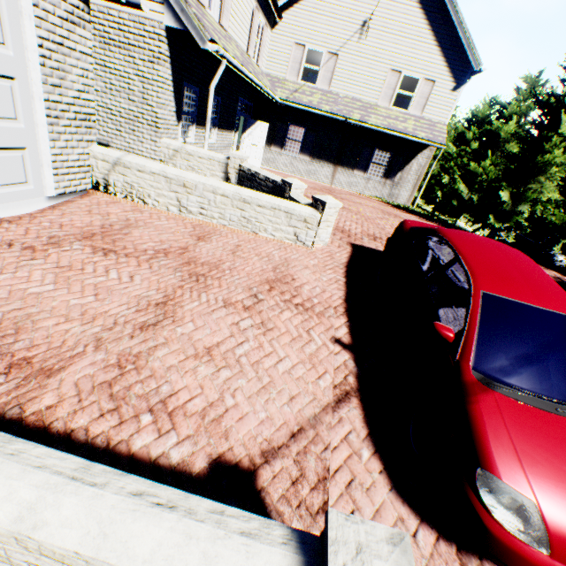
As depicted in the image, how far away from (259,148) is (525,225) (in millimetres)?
15805

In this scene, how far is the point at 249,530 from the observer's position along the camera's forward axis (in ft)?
4.91

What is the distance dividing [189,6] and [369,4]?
11.6 m

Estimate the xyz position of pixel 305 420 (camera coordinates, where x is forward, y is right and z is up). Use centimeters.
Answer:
(309, 25, -150)

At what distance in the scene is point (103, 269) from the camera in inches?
160

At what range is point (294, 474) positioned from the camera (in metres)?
2.67

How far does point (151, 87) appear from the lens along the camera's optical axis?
7234mm

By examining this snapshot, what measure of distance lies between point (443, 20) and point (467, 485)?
60.8 feet

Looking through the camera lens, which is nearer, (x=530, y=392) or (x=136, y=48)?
(x=530, y=392)

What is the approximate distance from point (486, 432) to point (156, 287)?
4028 millimetres

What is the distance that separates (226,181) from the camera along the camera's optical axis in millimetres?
7988

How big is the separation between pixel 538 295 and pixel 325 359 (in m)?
2.58

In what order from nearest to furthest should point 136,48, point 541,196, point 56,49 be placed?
1. point 56,49
2. point 136,48
3. point 541,196

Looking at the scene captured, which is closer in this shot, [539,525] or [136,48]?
[539,525]

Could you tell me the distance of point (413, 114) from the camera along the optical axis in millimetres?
14836

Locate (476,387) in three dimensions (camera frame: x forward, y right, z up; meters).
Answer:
(2.66, 1.82, -0.99)

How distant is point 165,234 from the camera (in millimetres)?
5250

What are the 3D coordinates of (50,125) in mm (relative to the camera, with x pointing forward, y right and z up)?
(4723, -3874, 2634)

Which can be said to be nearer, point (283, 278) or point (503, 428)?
point (503, 428)

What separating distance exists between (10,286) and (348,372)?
14.2 ft

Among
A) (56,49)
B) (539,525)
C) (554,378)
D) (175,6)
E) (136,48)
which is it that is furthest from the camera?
(136,48)

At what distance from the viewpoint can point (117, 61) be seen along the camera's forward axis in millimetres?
7109

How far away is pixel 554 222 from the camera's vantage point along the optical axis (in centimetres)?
1304
